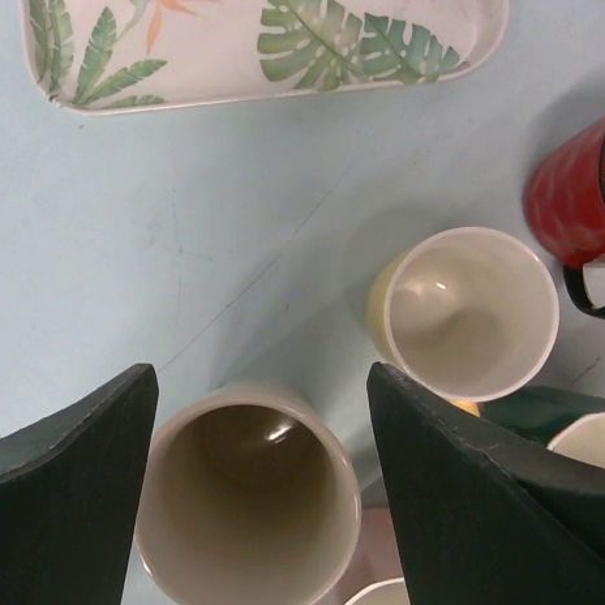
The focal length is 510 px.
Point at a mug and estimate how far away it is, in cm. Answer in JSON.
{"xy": [247, 531], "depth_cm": 26.4}
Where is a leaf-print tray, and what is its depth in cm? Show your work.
Pixel: (104, 58)
Edge pixels: (28, 57), (486, 57)
Apparent span = 486 - 28 = 458 px
Real span ≈ 29.5 cm
Depth = focal length × real span / apparent span = 510 × 29.5 / 458 = 32.8 cm
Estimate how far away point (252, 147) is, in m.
0.337
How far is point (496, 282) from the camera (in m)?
0.274
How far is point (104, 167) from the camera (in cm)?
34.1
